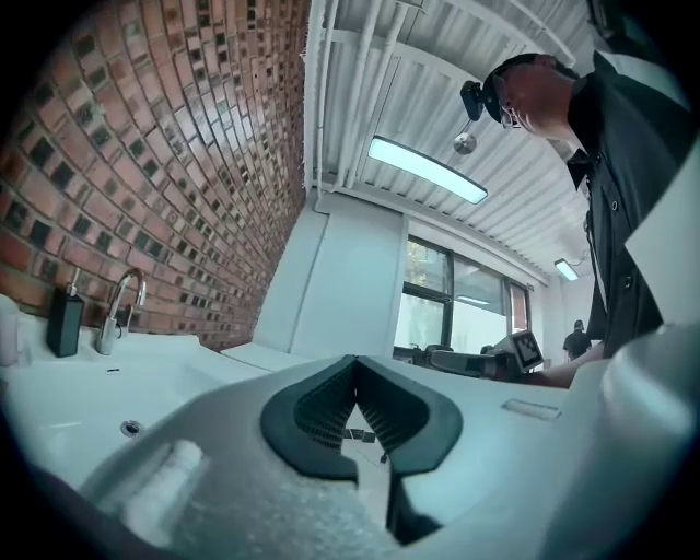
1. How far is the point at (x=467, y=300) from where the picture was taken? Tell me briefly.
About 2.37 metres from the camera.
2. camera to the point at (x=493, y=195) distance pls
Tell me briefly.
Close to 1.62 metres.
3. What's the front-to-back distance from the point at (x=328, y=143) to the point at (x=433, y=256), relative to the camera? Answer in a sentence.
I'd say 0.86 metres.
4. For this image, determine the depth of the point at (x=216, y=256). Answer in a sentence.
It's 0.69 metres away.
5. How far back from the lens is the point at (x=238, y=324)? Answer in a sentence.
The depth is 1.09 metres.
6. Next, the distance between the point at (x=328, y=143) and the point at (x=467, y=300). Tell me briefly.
Estimated: 2.99 metres.
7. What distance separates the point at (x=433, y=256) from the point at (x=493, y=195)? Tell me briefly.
About 1.23 metres.
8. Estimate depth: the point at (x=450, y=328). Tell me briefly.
Roughly 2.06 metres.
